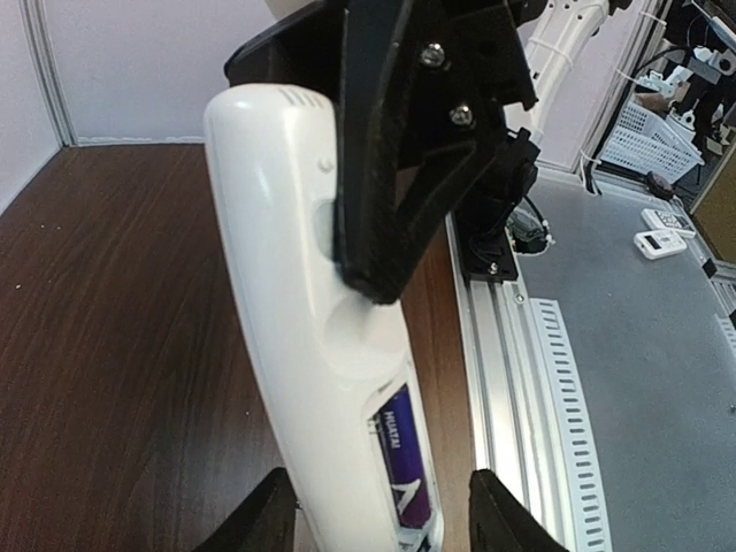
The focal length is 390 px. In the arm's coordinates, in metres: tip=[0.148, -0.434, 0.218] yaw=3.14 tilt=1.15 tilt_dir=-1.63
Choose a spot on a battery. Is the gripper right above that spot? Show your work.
Battery: at (395, 419)
Spot straight below the gripper: (381, 488)
Offset right in the image ≈ 0.001 m
Offset up in the image ≈ 0.013 m
Image right, in the arm's axes = (cos(yaw), sin(yaw)) = (cos(3.14), sin(3.14)) = (-1.000, 0.002)
Image up, in the arm's axes = (-sin(yaw), cos(yaw)) = (-0.002, -1.000)
Move = offset right · image right + offset up · image up = 0.001 · (-1.000, 0.002) + 0.013 · (-0.002, -1.000) = (-0.001, -0.013) m
Target = tip + move = (0.148, -0.434) + (-0.001, -0.013) = (0.147, -0.447) m
Length of the move = √((-0.001)² + (-0.013)²) = 0.013 m
Lined up (within 0.02 m)? 0.013 < 0.02, so yes
